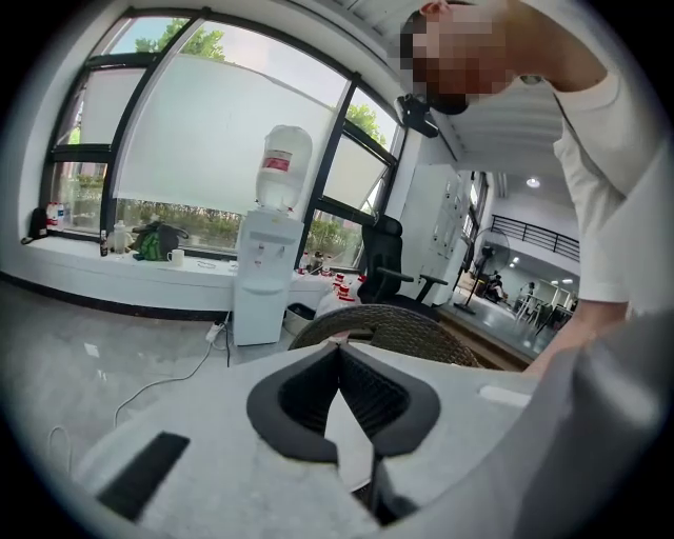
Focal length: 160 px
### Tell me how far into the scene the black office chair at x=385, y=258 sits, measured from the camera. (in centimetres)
133.1 centimetres

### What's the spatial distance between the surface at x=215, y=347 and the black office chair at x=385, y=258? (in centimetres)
141.7 centimetres

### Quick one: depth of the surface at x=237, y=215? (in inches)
45.3 inches

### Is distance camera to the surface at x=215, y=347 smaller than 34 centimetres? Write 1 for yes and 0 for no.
0

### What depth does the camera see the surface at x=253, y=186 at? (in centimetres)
113.4 centimetres

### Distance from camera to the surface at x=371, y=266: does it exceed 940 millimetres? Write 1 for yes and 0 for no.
1

